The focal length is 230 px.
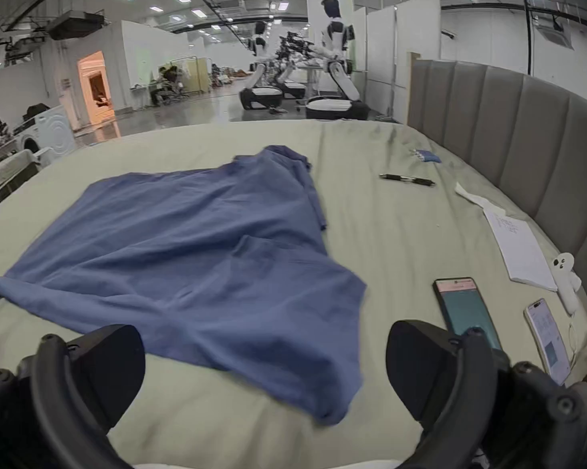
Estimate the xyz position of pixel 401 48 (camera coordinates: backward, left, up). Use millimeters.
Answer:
(-2123, -1529, 2377)

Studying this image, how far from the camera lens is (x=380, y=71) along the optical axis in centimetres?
283.5

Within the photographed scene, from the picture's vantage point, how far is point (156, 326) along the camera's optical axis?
208mm

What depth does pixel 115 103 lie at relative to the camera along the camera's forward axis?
471.6 cm

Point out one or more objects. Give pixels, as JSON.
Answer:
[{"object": "phone", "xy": [463, 307]}]

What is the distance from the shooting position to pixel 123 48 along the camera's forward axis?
367.5cm

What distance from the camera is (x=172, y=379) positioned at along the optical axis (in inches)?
6.87

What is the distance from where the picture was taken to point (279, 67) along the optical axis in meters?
4.086

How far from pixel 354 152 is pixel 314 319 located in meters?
0.534

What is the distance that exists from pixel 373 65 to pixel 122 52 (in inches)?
262.60

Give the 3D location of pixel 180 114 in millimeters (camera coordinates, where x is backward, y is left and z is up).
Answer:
(-3874, 2287, 2490)

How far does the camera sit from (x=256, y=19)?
519.0 centimetres

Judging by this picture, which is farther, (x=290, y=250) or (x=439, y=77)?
(x=439, y=77)

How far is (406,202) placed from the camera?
16.69 inches

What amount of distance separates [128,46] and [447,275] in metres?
8.142

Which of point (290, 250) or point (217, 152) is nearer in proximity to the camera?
point (290, 250)

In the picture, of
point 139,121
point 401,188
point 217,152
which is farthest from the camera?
point 139,121

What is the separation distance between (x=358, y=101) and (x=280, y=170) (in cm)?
238.5
